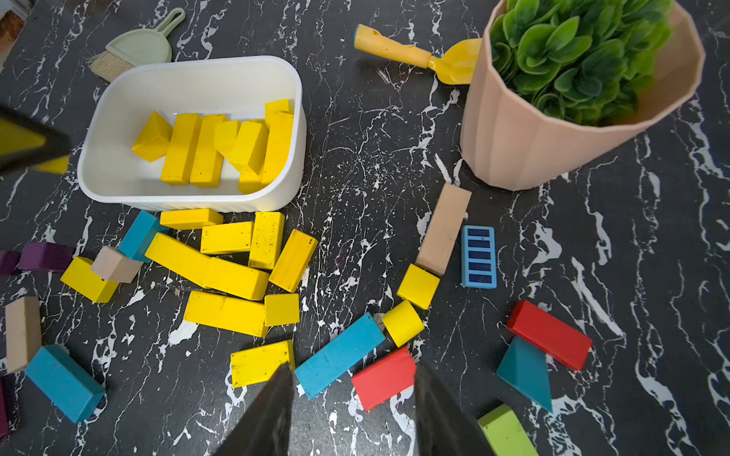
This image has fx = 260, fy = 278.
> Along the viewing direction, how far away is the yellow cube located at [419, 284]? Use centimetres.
approximately 24 centimetres
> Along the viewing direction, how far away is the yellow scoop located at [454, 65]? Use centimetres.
approximately 32 centimetres
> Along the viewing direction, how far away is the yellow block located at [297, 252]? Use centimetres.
approximately 28 centimetres
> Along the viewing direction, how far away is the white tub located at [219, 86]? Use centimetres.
approximately 32 centimetres
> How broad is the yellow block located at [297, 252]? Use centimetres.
approximately 3 centimetres
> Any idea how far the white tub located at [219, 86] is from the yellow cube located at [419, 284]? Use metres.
approximately 0.32 metres
